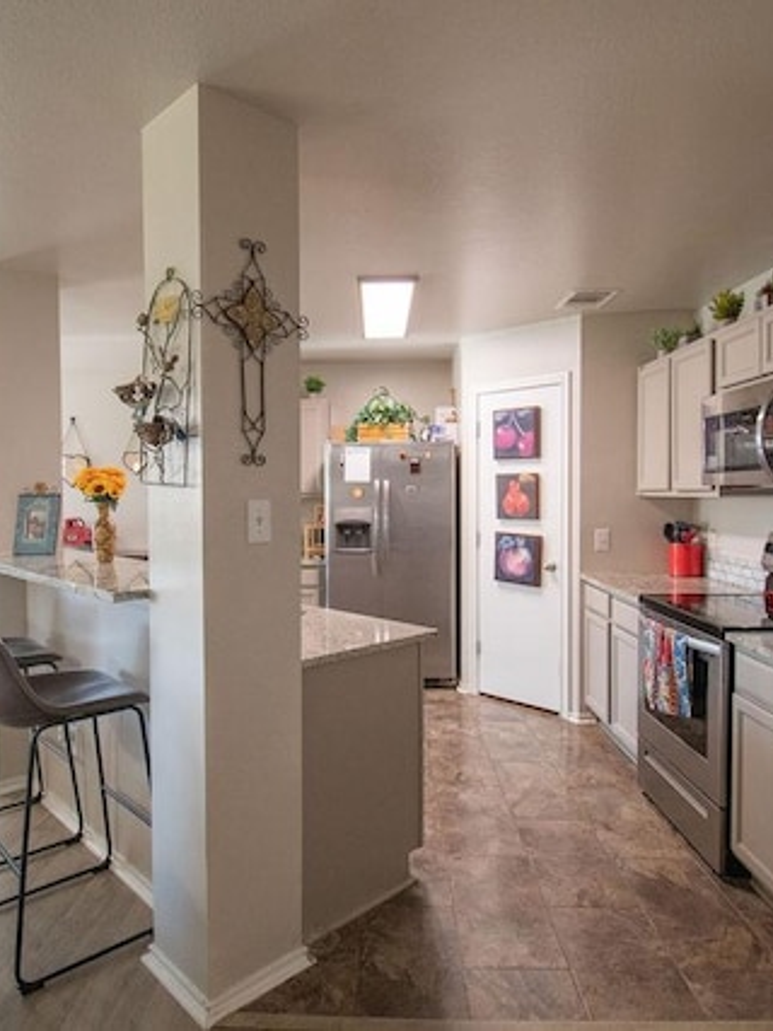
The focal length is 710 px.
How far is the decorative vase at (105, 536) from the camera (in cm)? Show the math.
Edge pixels: (106, 501), (102, 563)
Physical size ≈ 25.6 cm
Size in pixels = √((106 − 102)² + (563 − 501)²) = 62 px
Depth = focal length × physical size / size in pixels = 710 × 25.6 / 62 = 293.2 cm
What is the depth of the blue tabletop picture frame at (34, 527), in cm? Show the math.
Edge pixels: (36, 491), (36, 556)
Physical size ≈ 29.9 cm
Size in pixels = 556 − 491 = 65 px
Depth = focal length × physical size / size in pixels = 710 × 29.9 / 65 = 326.6 cm
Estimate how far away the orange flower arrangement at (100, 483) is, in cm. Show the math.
Edge pixels: (71, 485), (127, 485)
Physical size ≈ 22.5 cm
Size in pixels = 127 − 71 = 56 px
Depth = focal length × physical size / size in pixels = 710 × 22.5 / 56 = 285.3 cm
